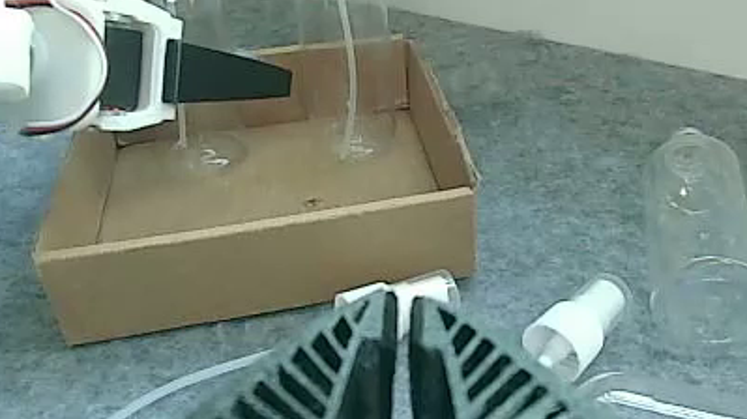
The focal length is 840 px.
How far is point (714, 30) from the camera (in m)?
0.458
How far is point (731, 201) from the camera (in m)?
0.317
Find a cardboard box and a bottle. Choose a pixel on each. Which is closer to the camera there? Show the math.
Cardboard box: pixel (143, 251), depth ~ 28.4 cm
Bottle: pixel (351, 85), depth ~ 38.4 cm
Depths: 28.4 < 38.4
Closer to the camera: cardboard box
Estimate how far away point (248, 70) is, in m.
0.350
